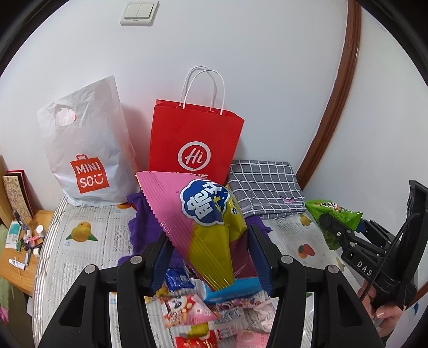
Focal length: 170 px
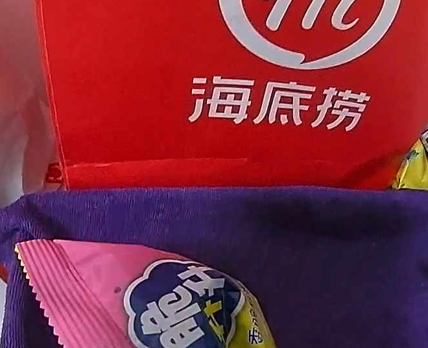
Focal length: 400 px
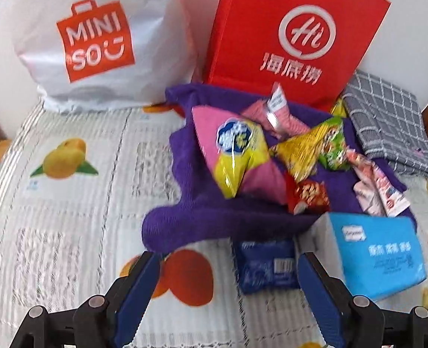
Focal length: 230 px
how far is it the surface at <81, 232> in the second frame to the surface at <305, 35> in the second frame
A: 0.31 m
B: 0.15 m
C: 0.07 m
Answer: B
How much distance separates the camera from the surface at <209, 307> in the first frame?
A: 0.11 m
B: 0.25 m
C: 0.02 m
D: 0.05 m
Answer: B
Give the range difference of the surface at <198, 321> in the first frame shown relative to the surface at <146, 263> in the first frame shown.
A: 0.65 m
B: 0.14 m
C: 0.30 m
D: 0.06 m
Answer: B
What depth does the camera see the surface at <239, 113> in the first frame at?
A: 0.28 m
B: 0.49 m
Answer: B
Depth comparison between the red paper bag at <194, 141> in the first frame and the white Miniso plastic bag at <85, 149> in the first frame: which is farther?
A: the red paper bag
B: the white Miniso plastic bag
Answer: A
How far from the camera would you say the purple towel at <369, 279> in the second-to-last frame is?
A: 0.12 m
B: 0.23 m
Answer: B
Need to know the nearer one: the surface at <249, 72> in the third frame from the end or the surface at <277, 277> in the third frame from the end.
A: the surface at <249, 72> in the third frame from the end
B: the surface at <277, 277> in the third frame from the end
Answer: B
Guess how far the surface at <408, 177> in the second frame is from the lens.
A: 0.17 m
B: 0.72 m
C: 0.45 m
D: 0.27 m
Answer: D
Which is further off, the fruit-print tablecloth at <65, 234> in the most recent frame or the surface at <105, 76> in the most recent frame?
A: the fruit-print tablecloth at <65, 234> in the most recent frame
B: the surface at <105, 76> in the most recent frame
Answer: B
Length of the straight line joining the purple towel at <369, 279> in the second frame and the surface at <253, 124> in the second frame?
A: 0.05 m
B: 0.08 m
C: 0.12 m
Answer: C
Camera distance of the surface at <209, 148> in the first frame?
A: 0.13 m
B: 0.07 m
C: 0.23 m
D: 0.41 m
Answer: D
